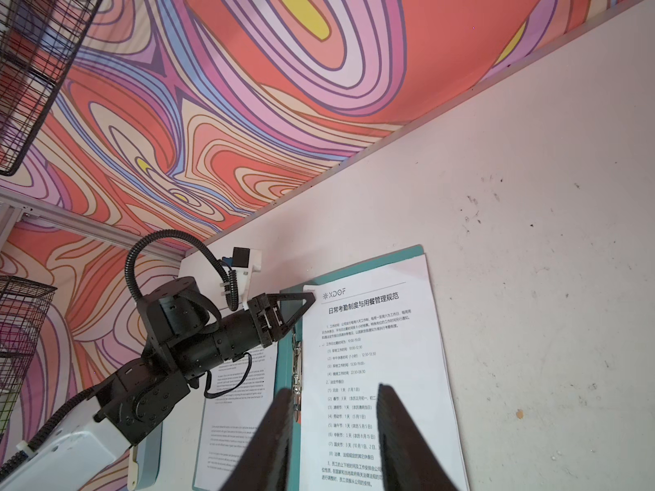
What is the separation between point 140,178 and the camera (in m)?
0.616

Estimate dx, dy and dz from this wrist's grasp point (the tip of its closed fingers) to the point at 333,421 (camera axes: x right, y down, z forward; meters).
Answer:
(0.009, 0.174, 0.282)

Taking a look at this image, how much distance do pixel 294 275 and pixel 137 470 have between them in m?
0.505

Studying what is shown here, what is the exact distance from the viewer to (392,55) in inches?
15.57

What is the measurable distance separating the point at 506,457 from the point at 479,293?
146 mm

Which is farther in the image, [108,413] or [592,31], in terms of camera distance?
[592,31]

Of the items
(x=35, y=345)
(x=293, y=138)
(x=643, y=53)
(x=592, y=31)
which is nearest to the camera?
(x=643, y=53)

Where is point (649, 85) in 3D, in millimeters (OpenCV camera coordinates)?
(328, -152, 279)

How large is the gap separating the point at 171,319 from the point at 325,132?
1.230 ft

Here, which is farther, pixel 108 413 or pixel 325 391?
pixel 325 391

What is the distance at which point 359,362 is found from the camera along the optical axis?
38.1 cm

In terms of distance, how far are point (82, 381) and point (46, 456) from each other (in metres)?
0.509

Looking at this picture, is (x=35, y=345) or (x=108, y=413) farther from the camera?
(x=35, y=345)

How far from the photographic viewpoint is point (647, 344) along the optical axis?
0.225 m

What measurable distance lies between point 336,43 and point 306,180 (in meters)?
0.271

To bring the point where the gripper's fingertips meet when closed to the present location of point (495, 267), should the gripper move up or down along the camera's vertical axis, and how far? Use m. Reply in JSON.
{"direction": "up", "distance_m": 0.027}

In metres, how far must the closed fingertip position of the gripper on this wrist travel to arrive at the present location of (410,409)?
0.277

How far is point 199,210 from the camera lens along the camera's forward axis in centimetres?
71.6

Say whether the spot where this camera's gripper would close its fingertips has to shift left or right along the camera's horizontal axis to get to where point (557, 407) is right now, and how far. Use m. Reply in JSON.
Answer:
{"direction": "right", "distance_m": 0.208}

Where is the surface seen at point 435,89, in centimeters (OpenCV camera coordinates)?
(17.1, -23.1, 43.5)

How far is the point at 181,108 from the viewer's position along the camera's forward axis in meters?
0.474

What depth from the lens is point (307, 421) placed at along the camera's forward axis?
401mm

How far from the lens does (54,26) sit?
36.8 centimetres

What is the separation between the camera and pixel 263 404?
0.467 meters

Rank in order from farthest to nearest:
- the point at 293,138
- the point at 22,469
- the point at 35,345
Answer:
the point at 35,345 → the point at 293,138 → the point at 22,469

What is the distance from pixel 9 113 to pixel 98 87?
155 millimetres

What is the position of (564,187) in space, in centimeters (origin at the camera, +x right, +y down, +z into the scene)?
(25.7, -5.9, 29.6)
